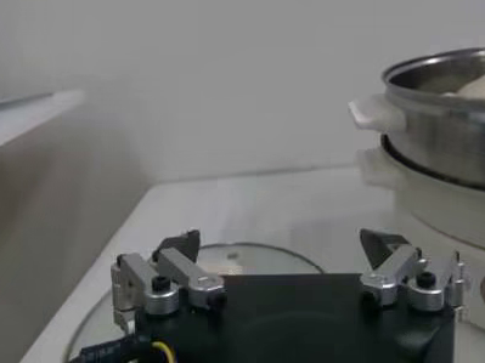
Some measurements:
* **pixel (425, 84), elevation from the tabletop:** 192 millimetres.
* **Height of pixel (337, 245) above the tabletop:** 0 millimetres.
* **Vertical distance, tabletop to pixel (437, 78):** 195 millimetres.
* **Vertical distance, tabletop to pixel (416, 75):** 205 millimetres.
